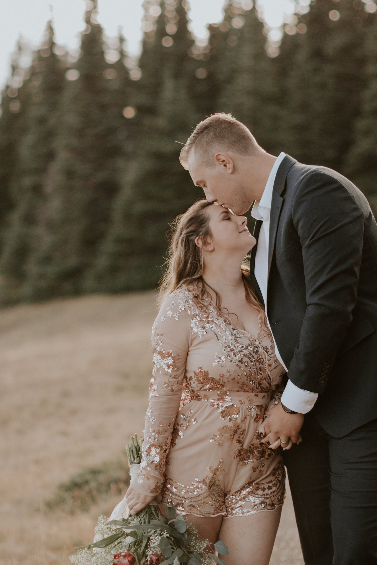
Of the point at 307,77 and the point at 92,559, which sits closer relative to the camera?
the point at 92,559

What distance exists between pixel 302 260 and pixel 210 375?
61cm

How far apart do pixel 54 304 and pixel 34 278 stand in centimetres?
235

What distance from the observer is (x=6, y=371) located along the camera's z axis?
17.5m

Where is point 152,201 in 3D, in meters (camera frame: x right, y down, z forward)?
(-1.50, -3.43, 33.73)

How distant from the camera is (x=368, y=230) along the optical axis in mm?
3156

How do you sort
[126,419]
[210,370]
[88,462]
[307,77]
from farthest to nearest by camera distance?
[307,77]
[126,419]
[88,462]
[210,370]

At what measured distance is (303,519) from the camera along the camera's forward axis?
344 cm

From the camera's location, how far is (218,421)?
3368mm

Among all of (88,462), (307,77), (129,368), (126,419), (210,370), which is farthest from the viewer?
(307,77)

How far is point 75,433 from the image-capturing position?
1115 cm

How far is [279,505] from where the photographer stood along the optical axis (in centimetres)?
349

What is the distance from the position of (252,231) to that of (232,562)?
4.69 ft

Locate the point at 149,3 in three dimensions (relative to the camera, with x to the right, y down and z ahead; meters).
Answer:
(-2.21, -15.65, 44.02)

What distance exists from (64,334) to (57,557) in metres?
22.7

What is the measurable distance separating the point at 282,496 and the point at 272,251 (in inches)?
43.0

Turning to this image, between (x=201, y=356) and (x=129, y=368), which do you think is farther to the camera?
(x=129, y=368)

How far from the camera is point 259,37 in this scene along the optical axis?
3486 cm

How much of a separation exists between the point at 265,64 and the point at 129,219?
9021 millimetres

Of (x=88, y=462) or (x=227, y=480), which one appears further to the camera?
(x=88, y=462)

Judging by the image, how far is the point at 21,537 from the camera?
6.86m

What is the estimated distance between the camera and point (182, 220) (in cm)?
362

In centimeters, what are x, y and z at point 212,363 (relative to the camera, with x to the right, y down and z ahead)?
(10, 34, 335)
